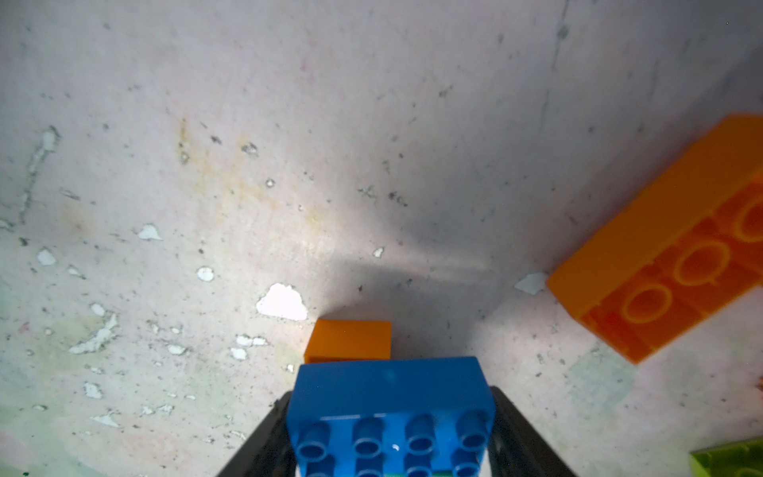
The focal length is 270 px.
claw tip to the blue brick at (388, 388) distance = 0.015 m
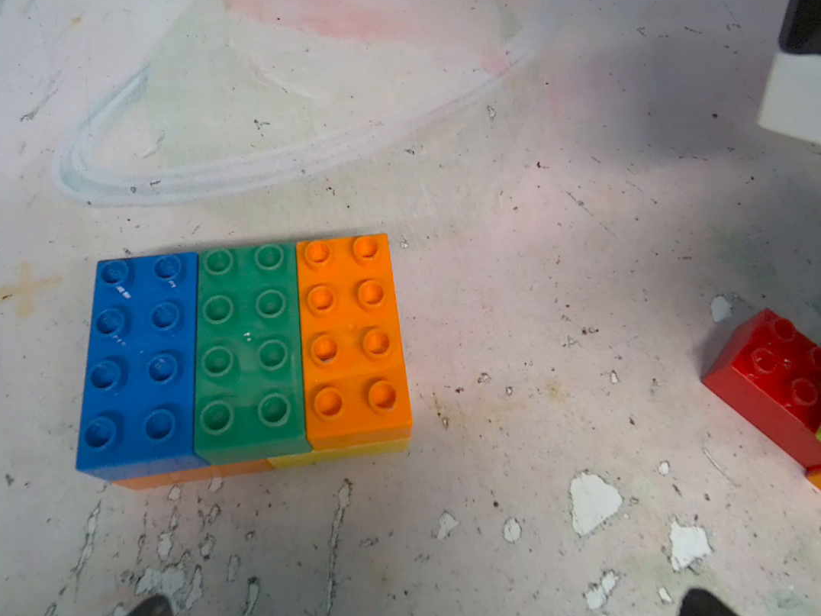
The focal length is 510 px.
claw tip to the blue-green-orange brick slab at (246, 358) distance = 0.092 m
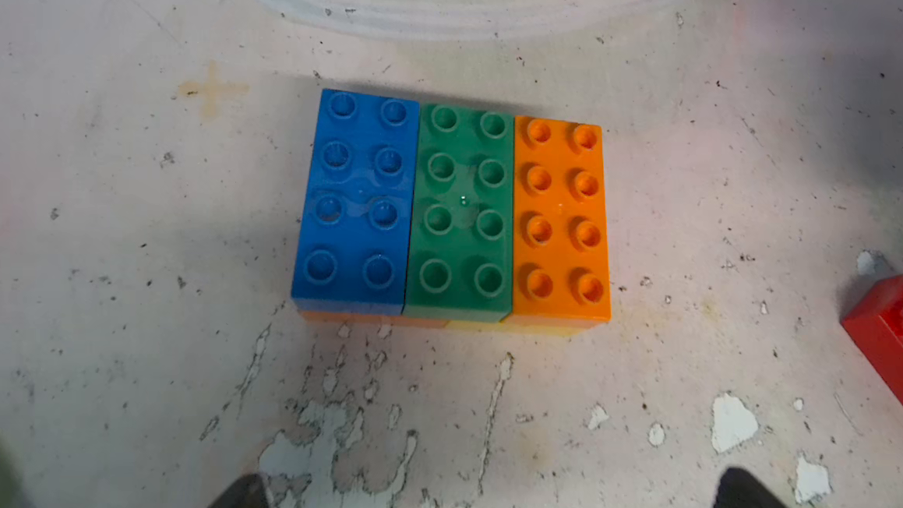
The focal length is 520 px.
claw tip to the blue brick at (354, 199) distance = 0.090 m
